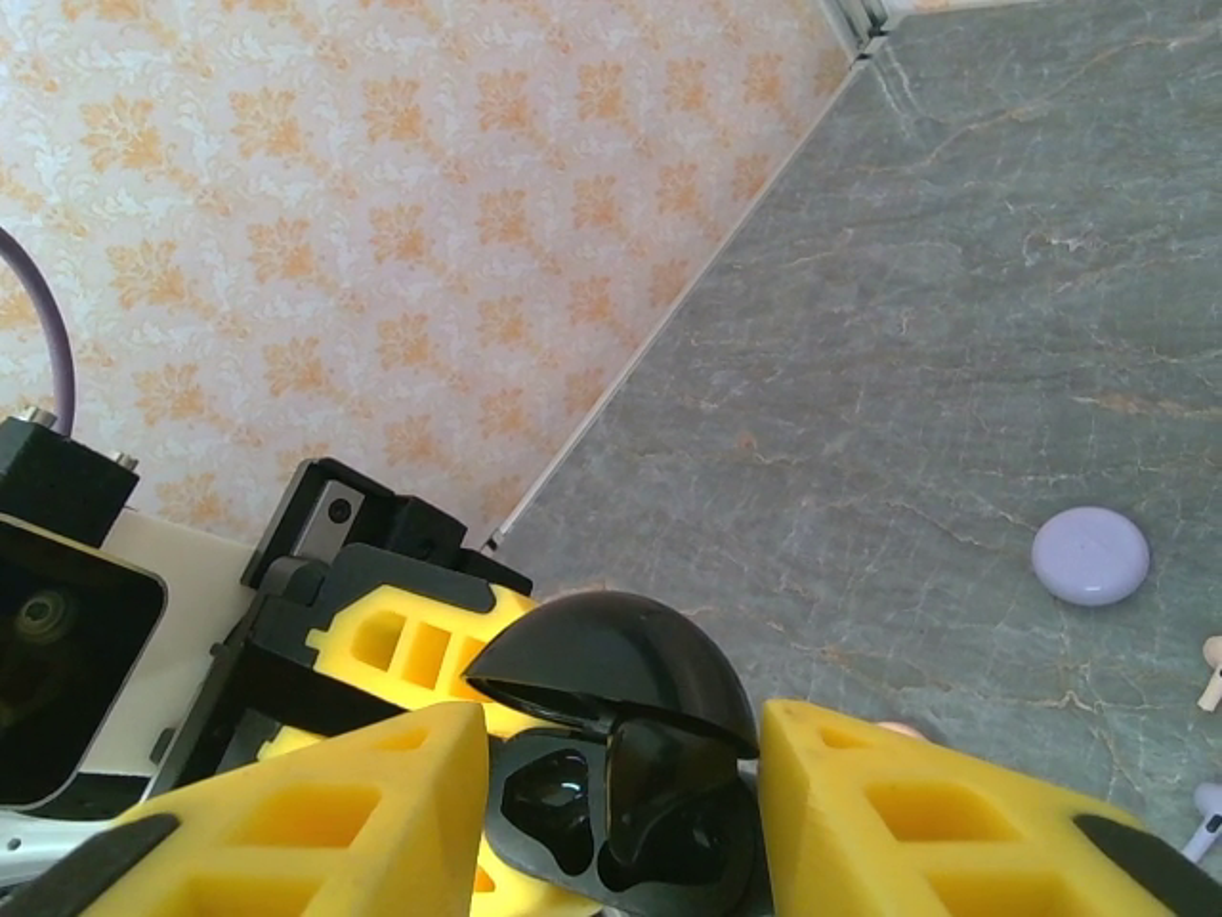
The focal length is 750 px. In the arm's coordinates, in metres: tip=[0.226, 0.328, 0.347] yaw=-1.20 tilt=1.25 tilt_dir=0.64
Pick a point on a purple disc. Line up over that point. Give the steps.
Purple disc: pixel (1089, 553)
Where the gripper would land: (624, 734)
Offset right in the picture ~ 0.048 m
Offset up in the picture ~ 0.158 m
Picture right, in the arm's axes = (cos(yaw), sin(yaw)) = (cos(-1.20), sin(-1.20)) = (0.362, -0.932)
Picture up, in the arm's axes = (-sin(yaw), cos(yaw)) = (0.932, 0.362)
Move = offset right * picture right + offset up * picture up = 0.048 * (0.362, -0.932) + 0.158 * (0.932, 0.362) = (0.165, 0.012) m
Target = tip + move = (0.226, 0.328) + (0.165, 0.012) = (0.391, 0.340) m
Length of the move = sqrt(0.165**2 + 0.012**2) = 0.165 m
Lined up already (within 0.02 m)? 0.165 >= 0.02, so no
